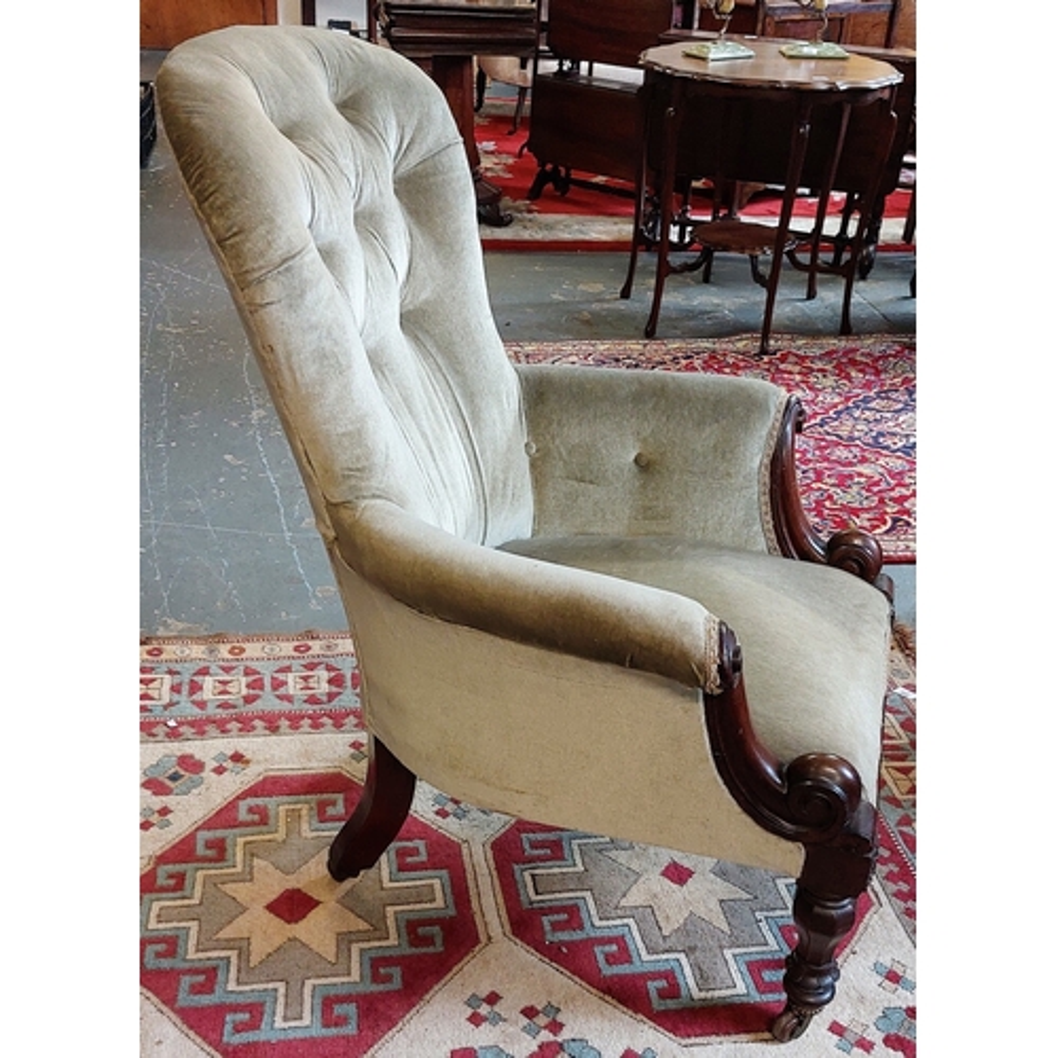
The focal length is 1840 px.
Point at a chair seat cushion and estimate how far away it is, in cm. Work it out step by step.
Location: (775, 633)
Opposite edges: (517, 540), (881, 709)
Apparent span = sqrt((881 - 517)**2 + (709 - 540)**2) = 401 px
True span ~ 41.0 cm
Distance from the camera = focal length * true span / apparent span = 1840 * 41.0 / 401 = 188.1 cm
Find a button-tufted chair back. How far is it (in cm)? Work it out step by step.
Location: (354, 269)
Opposite edges: (248, 28), (472, 540)
Apparent span = sqrt((472 - 248)**2 + (540 - 28)**2) = 559 px
True span ~ 58.1 cm
Distance from the camera = focal length * true span / apparent span = 1840 * 58.1 / 559 = 191.2 cm
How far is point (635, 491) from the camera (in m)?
2.078
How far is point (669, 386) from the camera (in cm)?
206.0
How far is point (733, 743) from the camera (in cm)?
172.8
